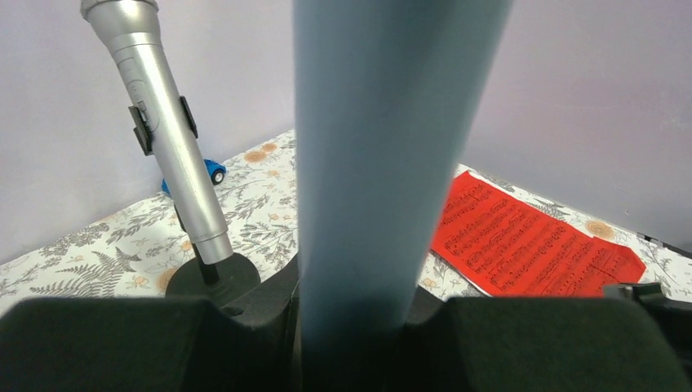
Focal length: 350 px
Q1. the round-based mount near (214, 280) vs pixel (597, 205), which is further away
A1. Pixel (597, 205).

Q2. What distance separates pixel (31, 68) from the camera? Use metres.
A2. About 0.390 metres.

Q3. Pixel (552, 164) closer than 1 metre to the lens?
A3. Yep.

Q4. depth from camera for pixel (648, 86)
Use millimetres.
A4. About 501 millimetres.

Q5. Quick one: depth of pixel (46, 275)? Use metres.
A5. About 0.432 metres.

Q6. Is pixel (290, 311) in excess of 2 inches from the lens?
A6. Yep.

